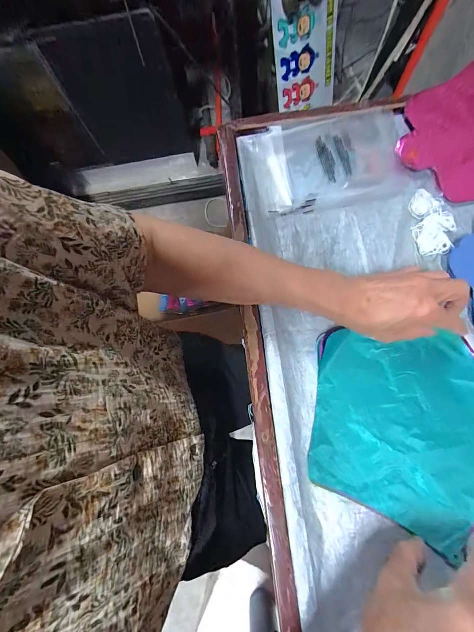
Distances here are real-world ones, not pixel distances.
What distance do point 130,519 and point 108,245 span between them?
0.742 ft

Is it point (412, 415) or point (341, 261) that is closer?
point (412, 415)

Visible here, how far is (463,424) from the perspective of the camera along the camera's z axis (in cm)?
32.1

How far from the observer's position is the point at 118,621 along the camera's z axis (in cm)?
20.7

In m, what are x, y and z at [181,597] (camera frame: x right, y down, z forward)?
(-0.178, 0.908, 0.931)

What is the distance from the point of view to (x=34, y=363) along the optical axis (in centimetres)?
18.8

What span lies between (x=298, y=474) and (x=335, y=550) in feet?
0.27

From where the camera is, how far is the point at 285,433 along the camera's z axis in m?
0.32

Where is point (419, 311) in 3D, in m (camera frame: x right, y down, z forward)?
(0.186, -0.005, 0.294)

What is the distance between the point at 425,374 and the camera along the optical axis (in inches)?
13.30

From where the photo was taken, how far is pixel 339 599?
0.956 ft

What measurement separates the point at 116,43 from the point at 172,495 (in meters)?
1.08

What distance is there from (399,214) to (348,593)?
1.470 feet

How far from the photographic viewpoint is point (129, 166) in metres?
1.11

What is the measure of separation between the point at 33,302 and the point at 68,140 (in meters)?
1.10

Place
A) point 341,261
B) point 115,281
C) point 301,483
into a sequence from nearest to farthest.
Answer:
point 115,281 → point 301,483 → point 341,261

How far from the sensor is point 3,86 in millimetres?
802

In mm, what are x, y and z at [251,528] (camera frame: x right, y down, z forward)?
(23, 331, 449)

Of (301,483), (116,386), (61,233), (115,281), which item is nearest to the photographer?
(61,233)

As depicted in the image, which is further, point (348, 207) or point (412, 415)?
point (348, 207)

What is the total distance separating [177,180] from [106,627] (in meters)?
1.23

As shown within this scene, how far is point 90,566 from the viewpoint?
190 millimetres

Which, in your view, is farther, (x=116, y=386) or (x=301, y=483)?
(x=301, y=483)
